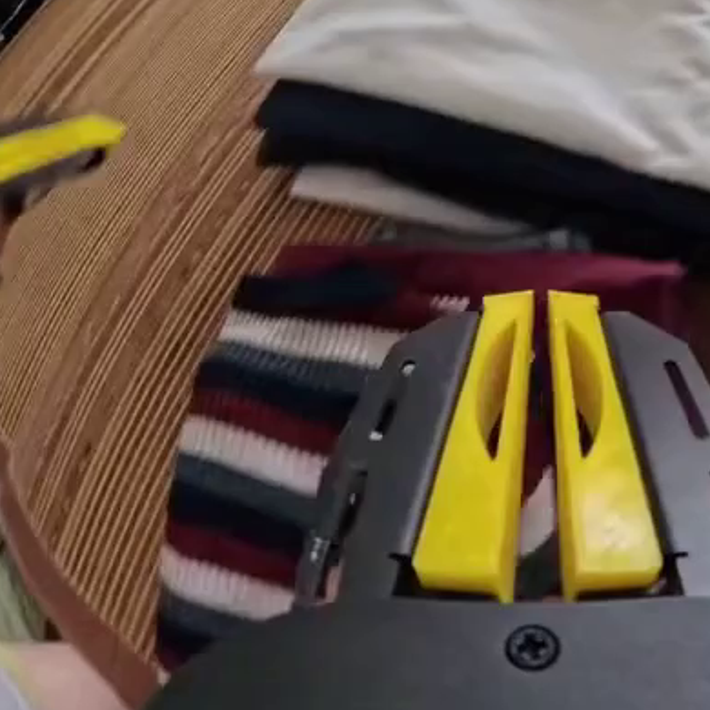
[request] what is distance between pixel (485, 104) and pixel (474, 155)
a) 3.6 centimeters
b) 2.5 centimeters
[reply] a
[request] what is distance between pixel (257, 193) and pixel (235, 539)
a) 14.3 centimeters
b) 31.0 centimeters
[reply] b
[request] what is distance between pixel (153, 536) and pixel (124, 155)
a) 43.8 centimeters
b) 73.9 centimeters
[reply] a
